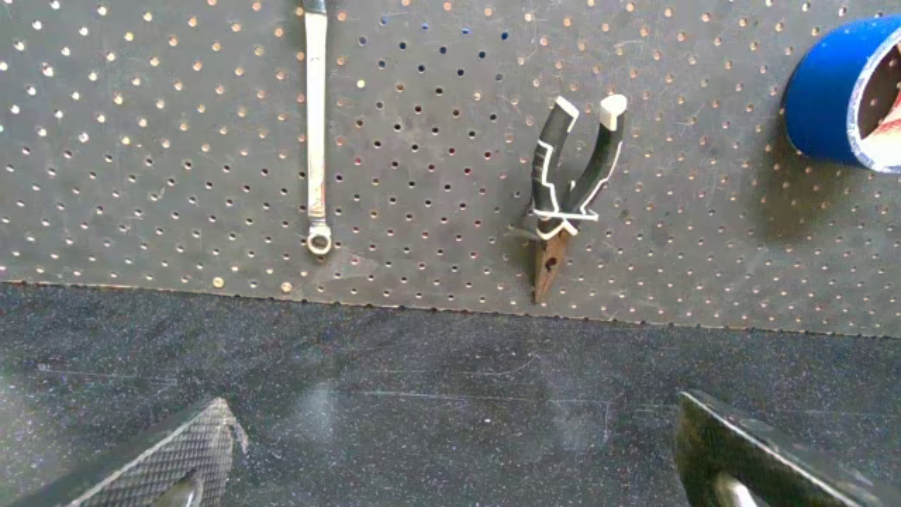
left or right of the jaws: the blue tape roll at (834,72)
right
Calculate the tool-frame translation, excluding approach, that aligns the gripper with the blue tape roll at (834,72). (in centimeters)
right 22.7; up 5.0
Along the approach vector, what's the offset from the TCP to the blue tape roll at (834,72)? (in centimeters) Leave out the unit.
24.5
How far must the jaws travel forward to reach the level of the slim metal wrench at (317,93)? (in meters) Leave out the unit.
0.235
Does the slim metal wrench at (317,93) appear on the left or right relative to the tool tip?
left
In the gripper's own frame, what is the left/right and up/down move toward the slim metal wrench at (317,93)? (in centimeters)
left 9.6; up 3.6
